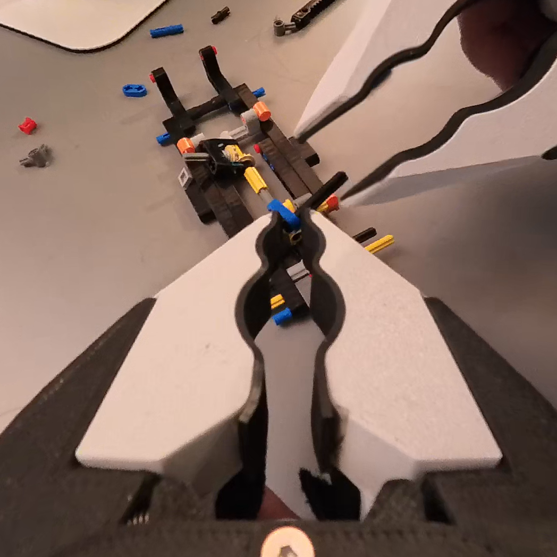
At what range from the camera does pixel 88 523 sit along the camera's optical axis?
0.191 ft

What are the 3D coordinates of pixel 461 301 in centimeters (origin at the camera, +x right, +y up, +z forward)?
(8.5, -1.0, 19.5)

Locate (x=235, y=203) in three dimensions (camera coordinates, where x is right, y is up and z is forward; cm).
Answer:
(-2.1, 4.0, 22.1)

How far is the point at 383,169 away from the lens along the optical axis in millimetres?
138

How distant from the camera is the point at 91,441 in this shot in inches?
2.67

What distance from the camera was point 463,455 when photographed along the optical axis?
0.210 ft

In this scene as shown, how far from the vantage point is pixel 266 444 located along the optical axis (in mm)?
173

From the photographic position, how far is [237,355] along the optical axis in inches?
3.21

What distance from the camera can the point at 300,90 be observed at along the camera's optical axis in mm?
269

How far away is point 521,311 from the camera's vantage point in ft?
0.624

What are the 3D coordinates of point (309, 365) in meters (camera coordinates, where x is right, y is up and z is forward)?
(0.014, -0.037, 0.188)

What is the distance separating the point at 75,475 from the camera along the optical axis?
64 mm
